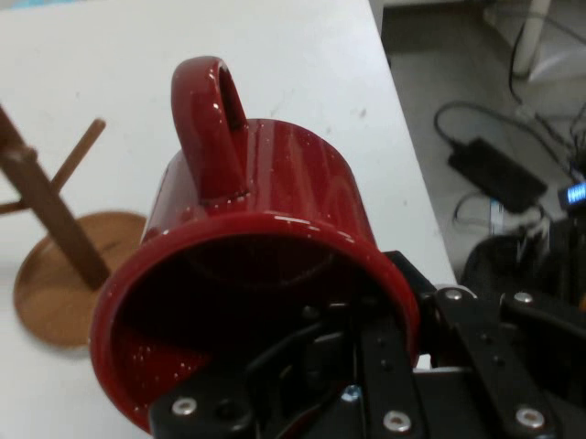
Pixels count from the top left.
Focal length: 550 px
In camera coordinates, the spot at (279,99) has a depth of 64.3 centimeters.
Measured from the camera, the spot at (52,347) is 48.8 centimeters away.
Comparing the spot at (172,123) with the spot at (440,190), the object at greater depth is the spot at (440,190).
